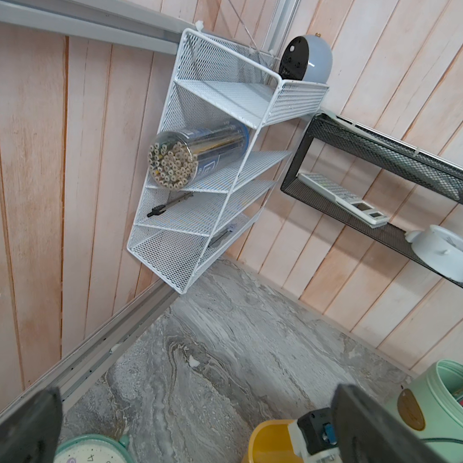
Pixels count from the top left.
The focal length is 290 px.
What does the arm have to do, in the gripper's frame, to bring its fingertips to the clock near (94, 458)? Answer in cm. No need to be exact.
Should be 12 cm left, 28 cm down and 12 cm forward.
